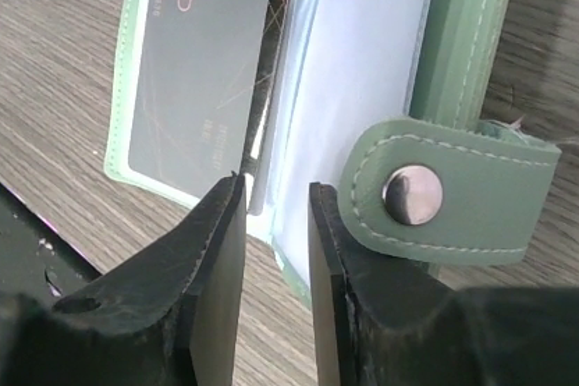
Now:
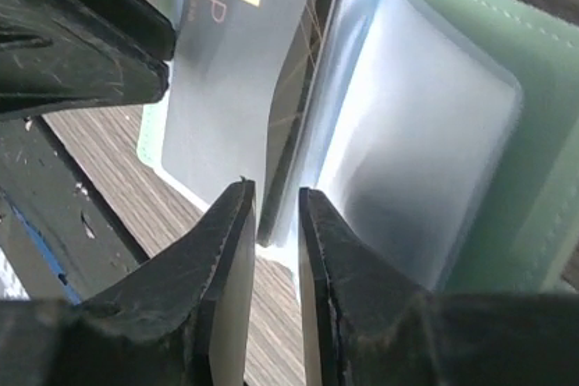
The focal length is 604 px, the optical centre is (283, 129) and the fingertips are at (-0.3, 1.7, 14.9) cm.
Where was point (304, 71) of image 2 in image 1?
[269, 35]
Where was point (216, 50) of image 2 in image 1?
[184, 37]
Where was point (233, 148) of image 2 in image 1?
[205, 124]
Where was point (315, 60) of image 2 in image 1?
[280, 24]
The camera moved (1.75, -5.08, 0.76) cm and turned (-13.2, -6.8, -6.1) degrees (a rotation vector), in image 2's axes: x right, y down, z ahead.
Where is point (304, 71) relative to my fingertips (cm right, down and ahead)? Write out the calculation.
Match in image 1: (269, 35)
Lens distortion: small
Corrected for the turn = (269, 35) rotated by (13.2, 6.8, 6.1) degrees = (361, -114)
Parallax in y = -114 - 71 = -185 px
Pixels from centre = -114 - 129 = -243 px
Depth = (focal length · move down - pixels from centre · move ahead) / parallax = (604 · (-5.08) - (-243) · 0.76) / (-185) = (-3068.32 - (-184.68)) / (-185) = -2883.64 / (-185) = 15.6 cm
Right of the camera = (x - centre x) · depth / focal length = (304 - 283) · 15.6 / 604 = 0.5 cm
Down from the camera = (y - centre y) · depth / focal length = (71 - 129) · 15.6 / 604 = -1.5 cm
From the fingertips = (right, down, depth) - fingertips = (0.5, -1.5, 15.6) - (-0.3, 1.7, 14.9) = (0.8, -3.2, 0.7) cm
Between the fingers? no
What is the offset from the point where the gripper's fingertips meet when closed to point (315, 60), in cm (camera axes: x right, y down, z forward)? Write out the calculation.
Match in image 1: (280, 24)
Lens distortion: small
Corrected for the turn = (280, 24) rotated by (13.2, 6.8, 6.1) degrees = (374, -125)
Parallax in y = -125 - 60 = -185 px
Pixels from centre = -125 - 129 = -254 px
Depth = (focal length · move down - pixels from centre · move ahead) / parallax = (604 · (-5.08) - (-254) · 0.76) / (-185) = (-3068.32 - (-193.04)) / (-185) = -2875.28 / (-185) = 15.5 cm
Right of the camera = (x - centre x) · depth / focal length = (315 - 283) · 15.5 / 604 = 0.8 cm
Down from the camera = (y - centre y) · depth / focal length = (60 - 129) · 15.5 / 604 = -1.8 cm
From the fingertips = (right, down, depth) - fingertips = (0.8, -1.8, 15.5) - (-0.3, 1.7, 14.9) = (1.1, -3.5, 0.6) cm
Between the fingers? no
